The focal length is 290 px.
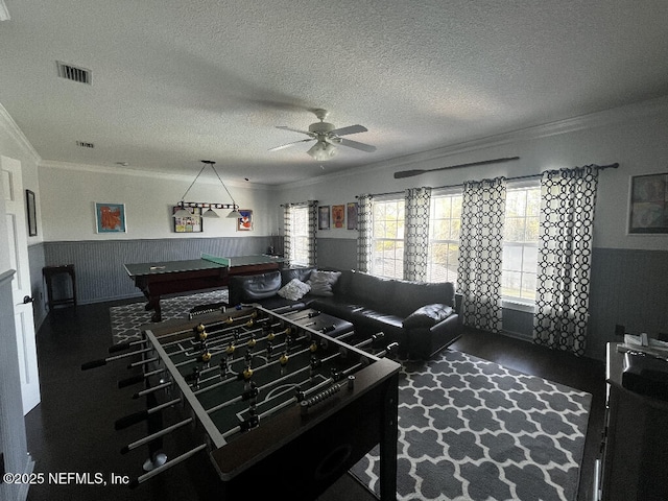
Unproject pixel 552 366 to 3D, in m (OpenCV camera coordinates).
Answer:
(2.27, 1.21, 2.99)

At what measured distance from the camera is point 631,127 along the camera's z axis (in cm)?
288

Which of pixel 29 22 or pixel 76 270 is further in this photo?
pixel 76 270

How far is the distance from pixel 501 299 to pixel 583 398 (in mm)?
1532

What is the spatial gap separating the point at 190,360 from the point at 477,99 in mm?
3135

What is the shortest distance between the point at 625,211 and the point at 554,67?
1.86 m

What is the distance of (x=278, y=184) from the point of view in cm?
779

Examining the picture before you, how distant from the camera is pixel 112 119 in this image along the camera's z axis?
311 cm

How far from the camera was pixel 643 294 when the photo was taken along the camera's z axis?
2.88m

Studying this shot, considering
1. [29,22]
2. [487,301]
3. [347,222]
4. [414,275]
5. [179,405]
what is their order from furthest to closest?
[347,222], [414,275], [487,301], [29,22], [179,405]

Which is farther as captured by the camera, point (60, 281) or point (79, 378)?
point (60, 281)

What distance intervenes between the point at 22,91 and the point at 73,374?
260 centimetres

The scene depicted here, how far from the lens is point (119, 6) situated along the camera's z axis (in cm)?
154

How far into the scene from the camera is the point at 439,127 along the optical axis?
11.4 ft

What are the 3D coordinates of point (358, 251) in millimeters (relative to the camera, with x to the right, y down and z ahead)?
(480, 10, 5645)

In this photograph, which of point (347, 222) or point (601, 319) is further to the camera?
point (347, 222)

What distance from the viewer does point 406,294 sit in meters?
3.79

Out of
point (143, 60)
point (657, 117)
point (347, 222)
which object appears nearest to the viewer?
point (143, 60)

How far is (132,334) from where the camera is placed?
392 centimetres

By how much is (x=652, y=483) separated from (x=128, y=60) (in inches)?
141

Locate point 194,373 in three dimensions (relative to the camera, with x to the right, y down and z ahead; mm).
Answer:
(-656, 578, 1358)

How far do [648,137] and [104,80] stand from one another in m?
4.91

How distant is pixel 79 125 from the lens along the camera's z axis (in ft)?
10.8
